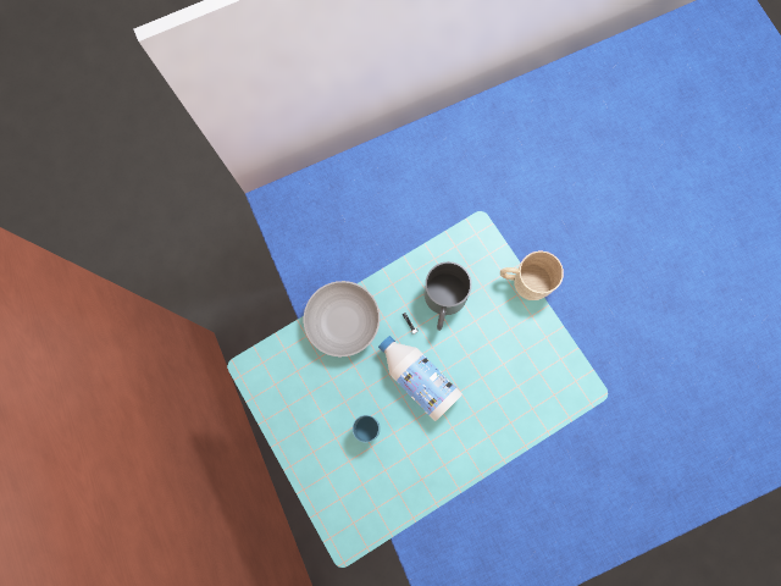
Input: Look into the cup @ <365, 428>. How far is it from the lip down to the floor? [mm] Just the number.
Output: 49
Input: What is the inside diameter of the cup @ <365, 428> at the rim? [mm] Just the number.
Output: 43
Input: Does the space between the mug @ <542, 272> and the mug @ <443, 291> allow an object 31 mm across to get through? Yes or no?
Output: Yes.
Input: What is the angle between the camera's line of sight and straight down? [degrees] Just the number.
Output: 12
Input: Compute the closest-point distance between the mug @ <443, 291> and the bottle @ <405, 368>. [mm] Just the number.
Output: 48
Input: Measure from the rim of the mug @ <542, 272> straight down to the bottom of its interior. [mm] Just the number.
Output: 75
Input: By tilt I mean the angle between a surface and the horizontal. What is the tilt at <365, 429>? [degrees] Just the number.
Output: 1
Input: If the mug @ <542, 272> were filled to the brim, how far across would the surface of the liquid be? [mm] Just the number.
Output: 71
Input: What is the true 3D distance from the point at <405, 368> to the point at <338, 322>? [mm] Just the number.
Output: 164
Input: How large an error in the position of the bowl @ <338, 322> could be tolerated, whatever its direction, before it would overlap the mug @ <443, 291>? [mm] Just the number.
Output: 87
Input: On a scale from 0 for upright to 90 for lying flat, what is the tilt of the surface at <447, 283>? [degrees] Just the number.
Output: 90
